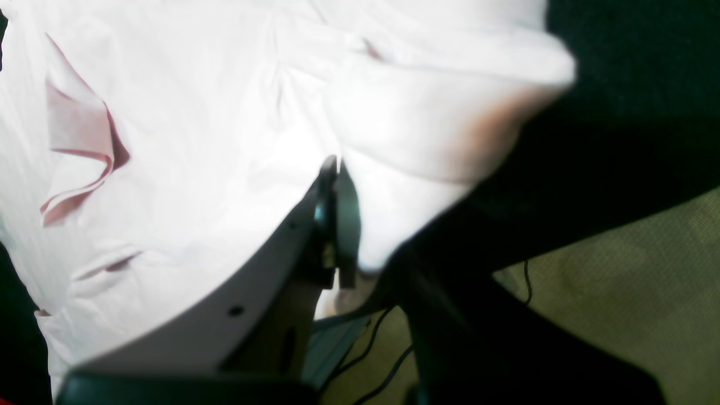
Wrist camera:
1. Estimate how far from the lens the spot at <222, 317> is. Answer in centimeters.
5.4 cm
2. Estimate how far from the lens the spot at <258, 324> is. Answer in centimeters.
5.3 cm
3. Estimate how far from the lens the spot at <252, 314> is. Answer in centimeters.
5.5 cm
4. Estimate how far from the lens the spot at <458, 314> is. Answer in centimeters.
5.8 cm
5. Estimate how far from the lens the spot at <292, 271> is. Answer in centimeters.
6.6 cm
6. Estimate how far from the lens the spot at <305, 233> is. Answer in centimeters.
7.9 cm
